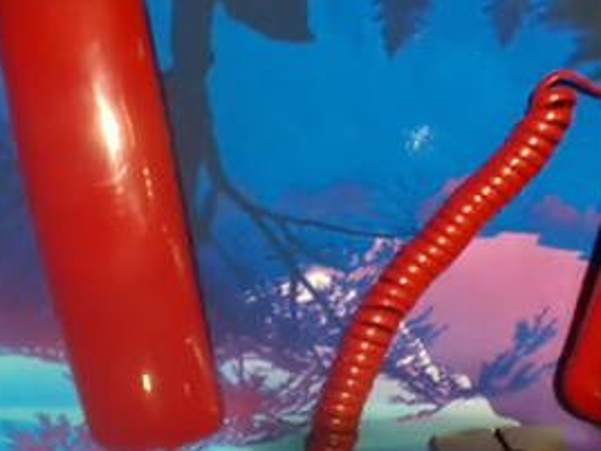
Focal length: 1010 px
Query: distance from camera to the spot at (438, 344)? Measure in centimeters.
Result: 35.4
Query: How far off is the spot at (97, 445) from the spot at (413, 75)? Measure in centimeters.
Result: 16.6
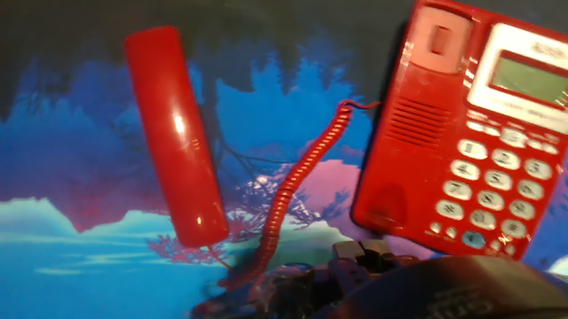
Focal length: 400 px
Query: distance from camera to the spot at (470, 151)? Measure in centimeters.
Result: 34.5
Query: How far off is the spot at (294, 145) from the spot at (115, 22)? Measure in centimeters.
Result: 20.0
